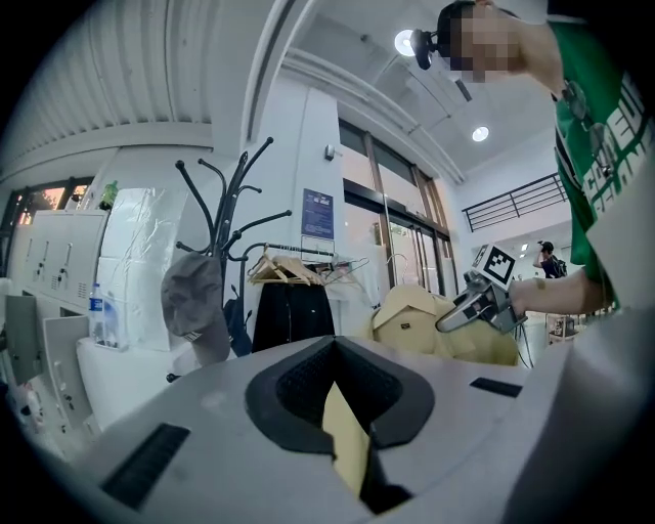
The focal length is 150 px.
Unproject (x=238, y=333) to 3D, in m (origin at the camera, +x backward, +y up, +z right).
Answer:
(-0.603, -0.320, -0.419)

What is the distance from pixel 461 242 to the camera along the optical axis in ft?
10.954

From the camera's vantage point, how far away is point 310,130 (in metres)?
1.568

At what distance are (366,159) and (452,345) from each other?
321.2cm

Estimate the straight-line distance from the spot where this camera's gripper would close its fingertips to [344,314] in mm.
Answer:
1252

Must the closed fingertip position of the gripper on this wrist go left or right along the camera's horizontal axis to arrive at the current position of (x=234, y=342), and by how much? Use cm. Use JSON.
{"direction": "left", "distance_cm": 44.1}

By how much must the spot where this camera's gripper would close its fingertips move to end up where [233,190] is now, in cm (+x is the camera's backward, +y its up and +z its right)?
(-31.0, 28.1, -31.9)

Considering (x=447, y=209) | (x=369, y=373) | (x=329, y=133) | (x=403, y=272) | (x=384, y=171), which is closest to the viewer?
(x=369, y=373)

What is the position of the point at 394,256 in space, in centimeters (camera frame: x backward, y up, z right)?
(-220.8, 8.9, 93.1)

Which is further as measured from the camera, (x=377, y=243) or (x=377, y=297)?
(x=377, y=243)

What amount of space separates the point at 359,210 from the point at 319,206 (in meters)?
0.964

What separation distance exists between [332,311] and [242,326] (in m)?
0.755

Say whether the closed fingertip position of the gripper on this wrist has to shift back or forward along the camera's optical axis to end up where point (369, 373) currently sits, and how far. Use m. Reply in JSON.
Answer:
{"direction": "back", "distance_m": 0.041}

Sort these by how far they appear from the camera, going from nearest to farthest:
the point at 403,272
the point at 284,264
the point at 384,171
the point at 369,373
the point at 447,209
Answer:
the point at 369,373 → the point at 284,264 → the point at 403,272 → the point at 384,171 → the point at 447,209

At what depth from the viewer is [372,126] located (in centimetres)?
271.7

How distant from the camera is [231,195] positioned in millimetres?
414

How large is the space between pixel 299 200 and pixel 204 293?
1.177 m

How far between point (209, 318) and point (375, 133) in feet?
13.910

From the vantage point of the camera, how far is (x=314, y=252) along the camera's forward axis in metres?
1.079

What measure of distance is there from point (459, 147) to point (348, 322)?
564.7cm

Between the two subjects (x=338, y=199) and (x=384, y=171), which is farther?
(x=384, y=171)

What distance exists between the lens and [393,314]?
0.297 m

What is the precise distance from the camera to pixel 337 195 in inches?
59.07

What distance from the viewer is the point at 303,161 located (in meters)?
1.409

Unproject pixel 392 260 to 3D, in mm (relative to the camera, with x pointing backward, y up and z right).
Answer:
(-2137, 27, 870)

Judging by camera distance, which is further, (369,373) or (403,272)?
(403,272)

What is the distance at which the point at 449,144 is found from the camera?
3157 millimetres
